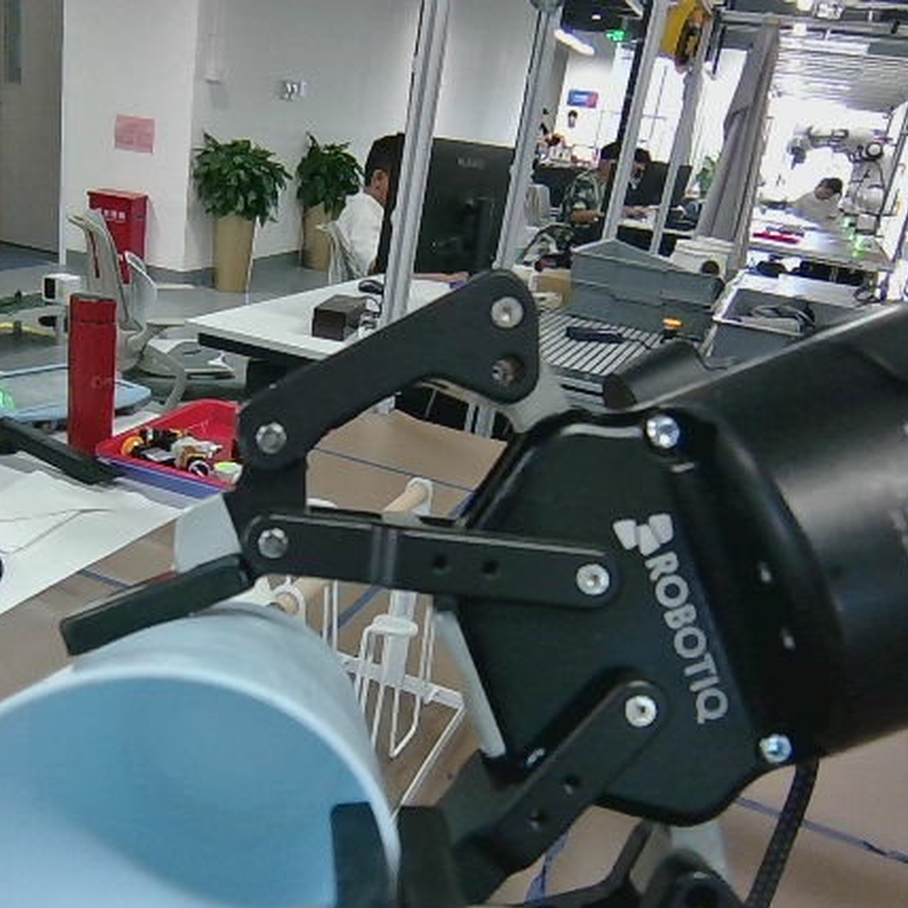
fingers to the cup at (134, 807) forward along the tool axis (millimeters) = 42
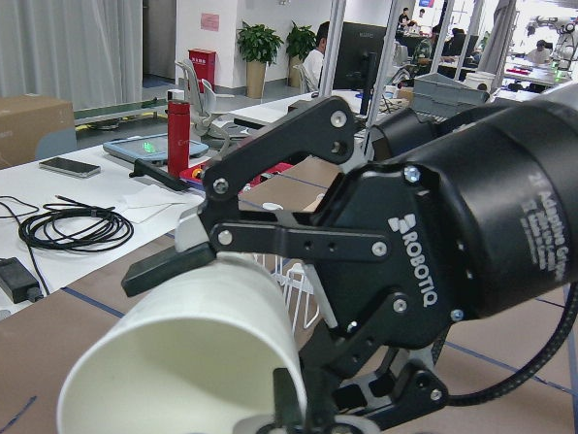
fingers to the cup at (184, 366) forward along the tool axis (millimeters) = 39
